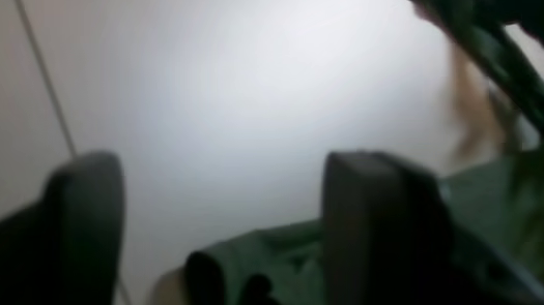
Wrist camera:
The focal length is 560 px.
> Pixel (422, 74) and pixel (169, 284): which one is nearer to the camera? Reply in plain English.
Pretty sure it's pixel (169, 284).
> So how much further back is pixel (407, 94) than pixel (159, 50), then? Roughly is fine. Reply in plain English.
Roughly 148 millimetres farther from the camera.
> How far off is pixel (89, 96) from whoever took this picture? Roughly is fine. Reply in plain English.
Roughly 248 millimetres.
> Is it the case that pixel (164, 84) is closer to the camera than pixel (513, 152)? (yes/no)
yes
